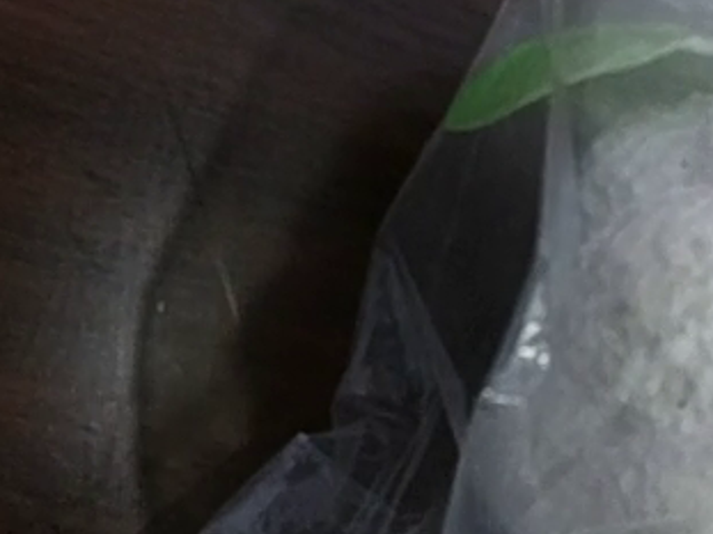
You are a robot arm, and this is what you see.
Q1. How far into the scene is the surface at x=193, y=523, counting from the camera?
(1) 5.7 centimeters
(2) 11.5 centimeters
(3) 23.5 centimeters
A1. (2) 11.5 centimeters

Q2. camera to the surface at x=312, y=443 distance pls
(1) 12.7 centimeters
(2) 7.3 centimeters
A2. (1) 12.7 centimeters

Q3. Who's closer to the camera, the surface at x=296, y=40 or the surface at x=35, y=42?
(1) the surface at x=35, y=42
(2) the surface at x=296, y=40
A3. (1) the surface at x=35, y=42

